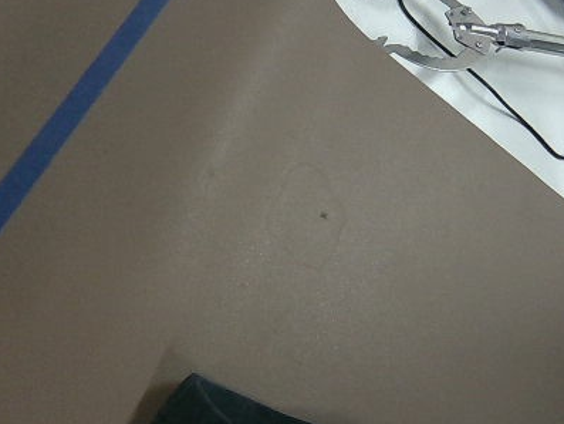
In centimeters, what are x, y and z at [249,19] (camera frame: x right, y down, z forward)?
(-1.6, -9.7, 32.9)

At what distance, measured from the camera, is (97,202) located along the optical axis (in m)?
0.266

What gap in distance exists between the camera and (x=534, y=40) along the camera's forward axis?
1.906 feet

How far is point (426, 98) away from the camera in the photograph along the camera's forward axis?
1.247 feet

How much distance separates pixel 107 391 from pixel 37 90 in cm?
12.0

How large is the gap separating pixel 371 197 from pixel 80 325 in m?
0.156

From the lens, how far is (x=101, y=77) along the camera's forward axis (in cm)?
28.2

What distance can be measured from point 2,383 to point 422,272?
0.661 ft

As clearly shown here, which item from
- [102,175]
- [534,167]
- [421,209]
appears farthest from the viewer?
[534,167]

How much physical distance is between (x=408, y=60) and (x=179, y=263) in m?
0.302

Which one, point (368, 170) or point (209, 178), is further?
point (368, 170)

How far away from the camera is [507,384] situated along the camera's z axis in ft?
1.148

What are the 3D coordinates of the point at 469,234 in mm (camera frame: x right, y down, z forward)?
(106, 12, 366)

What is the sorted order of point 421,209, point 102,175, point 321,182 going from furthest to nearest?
point 421,209, point 321,182, point 102,175

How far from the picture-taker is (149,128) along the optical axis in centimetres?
28.6

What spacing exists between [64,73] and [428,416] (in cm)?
22.7

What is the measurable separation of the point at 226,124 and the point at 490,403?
7.72 inches

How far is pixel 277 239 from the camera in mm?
303

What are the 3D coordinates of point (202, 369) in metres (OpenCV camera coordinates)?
(-0.031, 0.062, 0.270)

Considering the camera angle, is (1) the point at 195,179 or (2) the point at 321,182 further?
(2) the point at 321,182

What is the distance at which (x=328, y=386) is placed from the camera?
0.974 ft

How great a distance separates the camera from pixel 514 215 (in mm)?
390

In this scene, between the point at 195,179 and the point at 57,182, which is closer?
the point at 57,182
